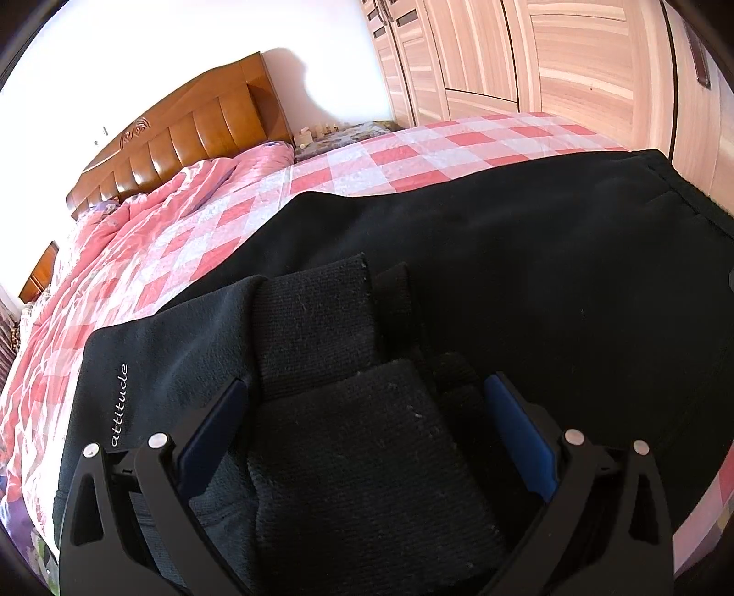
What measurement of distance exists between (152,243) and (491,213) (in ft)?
1.73

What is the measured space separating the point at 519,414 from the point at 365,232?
0.494 feet

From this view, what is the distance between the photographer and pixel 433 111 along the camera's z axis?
0.93 meters

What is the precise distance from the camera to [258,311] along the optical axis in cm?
12.5

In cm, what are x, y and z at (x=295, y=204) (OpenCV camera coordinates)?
(-5.6, -7.8, 21.0)

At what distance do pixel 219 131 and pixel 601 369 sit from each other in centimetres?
167.7

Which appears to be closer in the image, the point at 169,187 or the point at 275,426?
the point at 275,426

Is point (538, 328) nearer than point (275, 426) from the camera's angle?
No

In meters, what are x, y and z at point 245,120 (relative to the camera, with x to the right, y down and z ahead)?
(-0.630, -0.952, 1.153)

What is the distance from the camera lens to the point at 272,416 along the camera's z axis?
0.312 feet

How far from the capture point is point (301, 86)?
122.3cm

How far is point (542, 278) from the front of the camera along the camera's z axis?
140mm

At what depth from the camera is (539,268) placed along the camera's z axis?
5.71 inches

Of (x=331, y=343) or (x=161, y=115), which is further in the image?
(x=161, y=115)

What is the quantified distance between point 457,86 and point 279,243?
2.850 feet

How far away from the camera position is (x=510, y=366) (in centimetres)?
11.5

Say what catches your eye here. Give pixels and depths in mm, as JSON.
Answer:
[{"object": "pink-checked bed", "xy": [367, 156], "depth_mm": 341}]

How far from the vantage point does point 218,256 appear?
0.27 m
